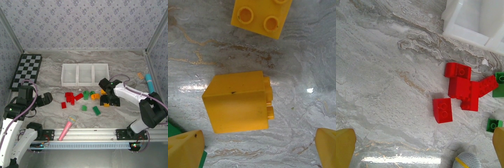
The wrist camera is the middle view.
Input: Figure out whether the orange lego at 238,101 lies left or right of the hand.
Output: Left!
Input: image from the wrist: is it up or down to get on the orange lego at 238,101
Output: Go up.
